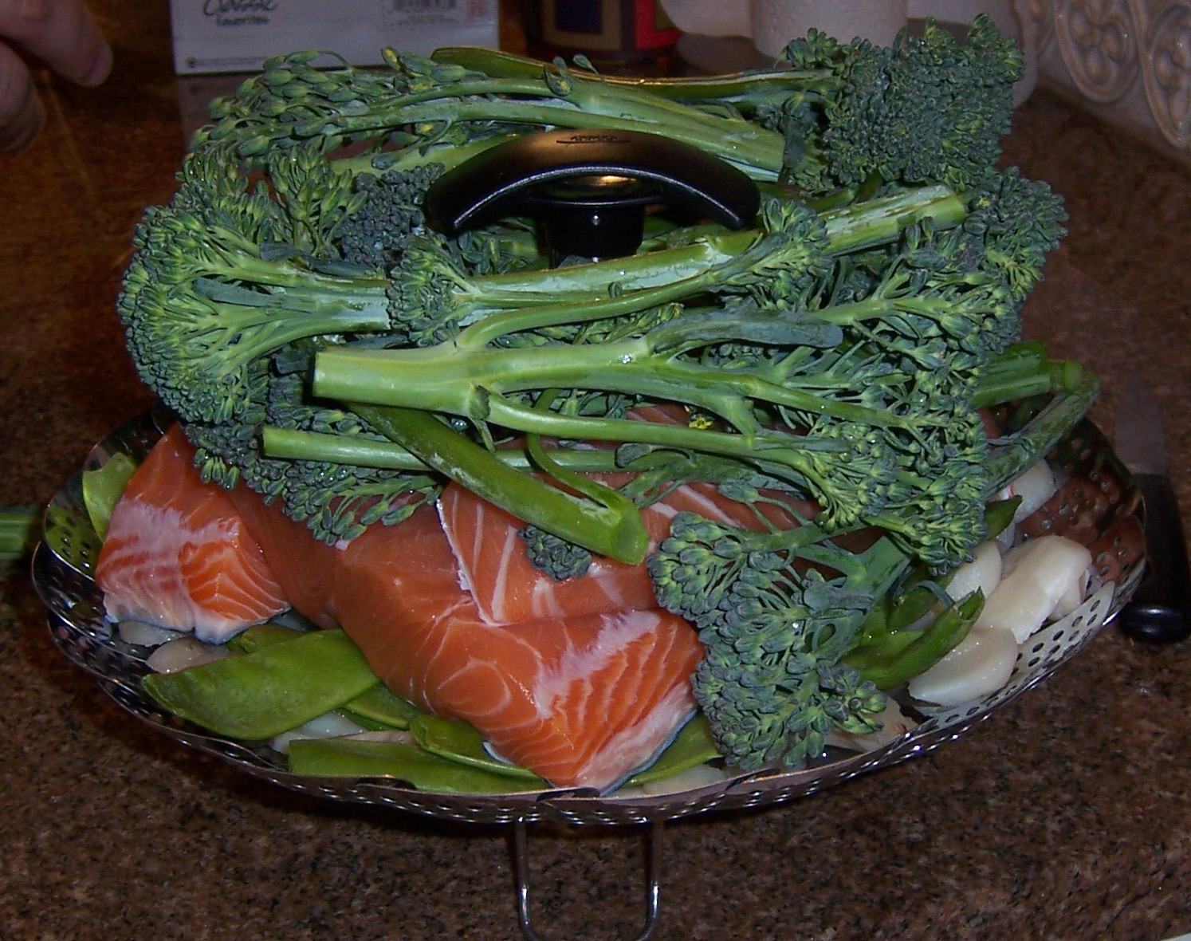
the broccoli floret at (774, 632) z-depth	408 mm
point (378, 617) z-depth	435 mm
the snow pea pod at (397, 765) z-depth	417 mm
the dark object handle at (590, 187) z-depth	422 mm
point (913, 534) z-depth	423 mm
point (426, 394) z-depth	403 mm
